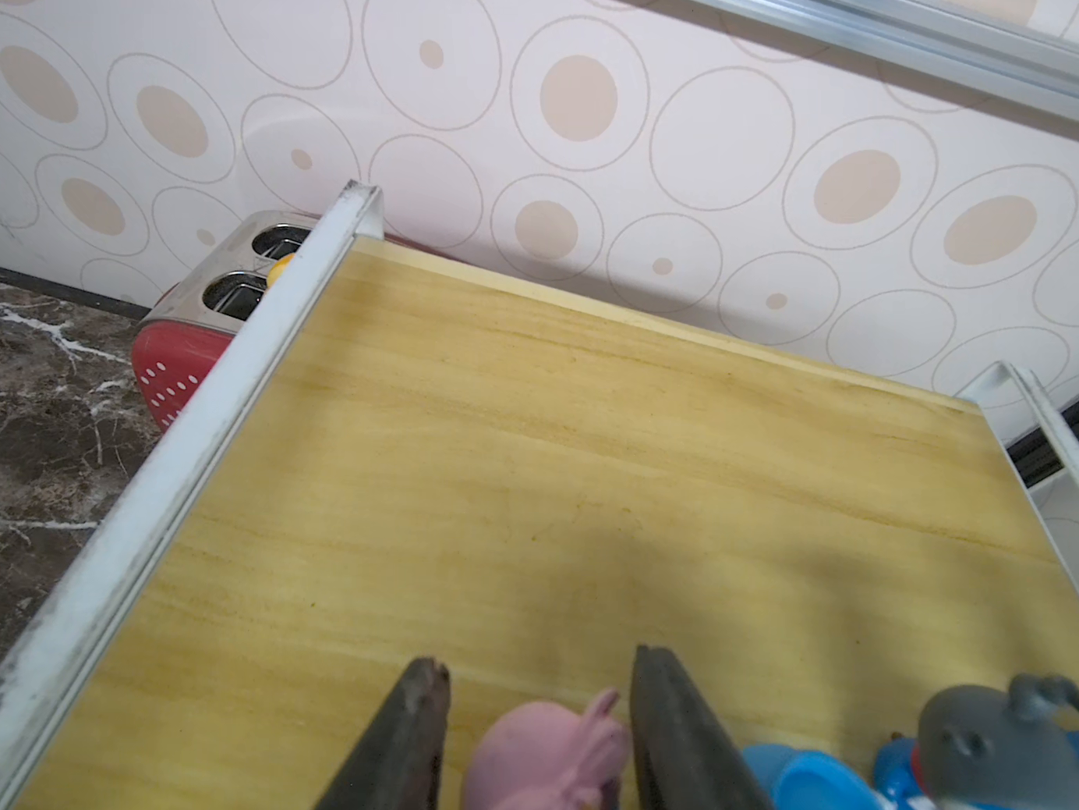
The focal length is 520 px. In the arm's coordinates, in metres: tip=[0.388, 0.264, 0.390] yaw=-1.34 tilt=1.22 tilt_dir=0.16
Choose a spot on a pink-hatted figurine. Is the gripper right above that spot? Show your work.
Pink-hatted figurine: at (544, 765)
Going straight down, the gripper lands at: (542, 680)
Error right in the image ≈ -0.001 m
Error up in the image ≈ -0.012 m
Image right, in the arm's axes = (cos(yaw), sin(yaw)) = (cos(-1.34), sin(-1.34)) = (0.229, -0.973)
Image up, in the arm's axes = (-sin(yaw), cos(yaw)) = (0.973, 0.229)
Move = error right × image right + error up × image up = -0.001 × (0.229, -0.973) + (-0.012) × (0.973, 0.229) = (-0.012, -0.002) m
Goal = tip + move = (0.388, 0.264) + (-0.012, -0.002) = (0.376, 0.262) m
Length of the move = √((-0.012)² + (-0.002)²) = 0.012 m
Lined up (within 0.02 m)? 0.012 < 0.02, so yes
